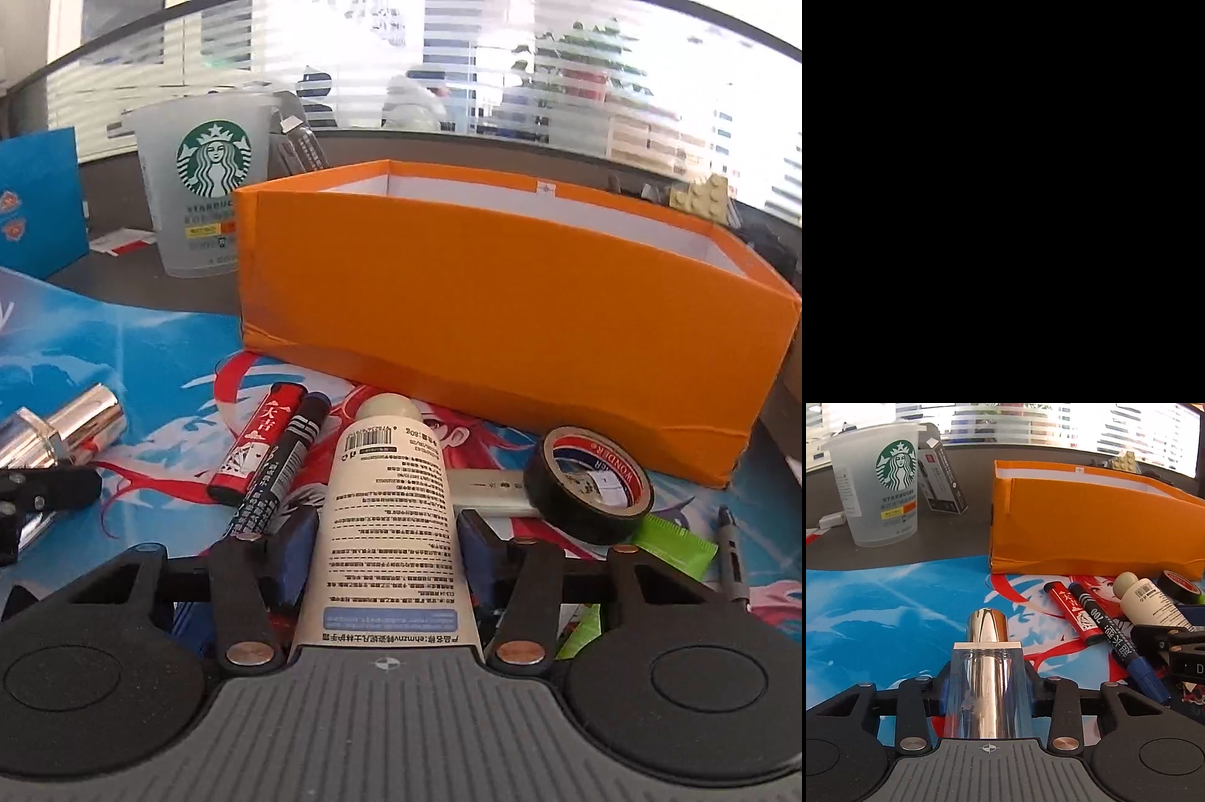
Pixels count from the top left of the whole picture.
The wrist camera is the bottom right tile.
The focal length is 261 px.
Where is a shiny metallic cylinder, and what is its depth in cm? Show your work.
Position in the image: (988, 671)
Edges: (950, 674), (1025, 674)
Size in pixels = 1025 - 950 = 75 px
Real size: about 3.3 cm
Distance = focal length * real size / size in pixels = 261 * 3.3 / 75 = 11.5 cm
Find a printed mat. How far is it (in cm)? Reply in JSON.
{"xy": [850, 614], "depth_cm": 22.4}
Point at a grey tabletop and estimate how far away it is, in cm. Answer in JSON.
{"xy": [955, 530], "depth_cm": 39.8}
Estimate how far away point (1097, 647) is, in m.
0.190
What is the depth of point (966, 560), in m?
0.305
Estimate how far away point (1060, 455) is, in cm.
47.3
